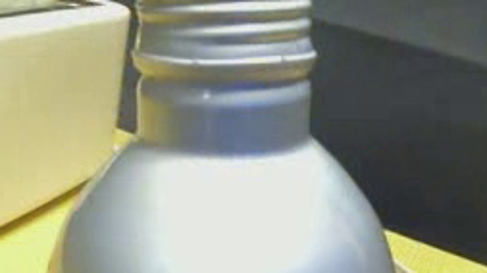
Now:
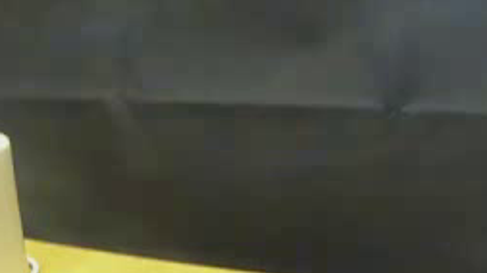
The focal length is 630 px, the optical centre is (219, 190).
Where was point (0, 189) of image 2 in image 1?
[107, 61]
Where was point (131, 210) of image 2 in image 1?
hidden
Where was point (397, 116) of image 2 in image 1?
out of view
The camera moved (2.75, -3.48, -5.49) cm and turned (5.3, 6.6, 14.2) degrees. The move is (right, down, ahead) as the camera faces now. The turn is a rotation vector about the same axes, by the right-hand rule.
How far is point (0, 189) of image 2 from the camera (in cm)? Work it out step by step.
Match in image 1: (107, 61)
Lens distortion: too large to triangulate
Estimated depth ≈ 54.1 cm
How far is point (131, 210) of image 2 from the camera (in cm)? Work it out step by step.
Match in image 1: hidden, so can't triangulate
Estimated depth ≈ 74.3 cm
